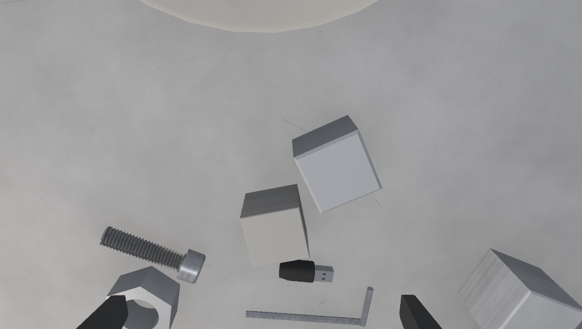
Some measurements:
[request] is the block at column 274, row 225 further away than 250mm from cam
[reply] nope
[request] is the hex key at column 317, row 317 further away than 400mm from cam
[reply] nope
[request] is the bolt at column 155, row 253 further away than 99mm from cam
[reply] yep
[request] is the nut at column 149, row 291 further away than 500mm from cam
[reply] nope
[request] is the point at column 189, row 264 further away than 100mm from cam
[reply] yep
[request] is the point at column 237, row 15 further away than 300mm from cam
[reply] nope
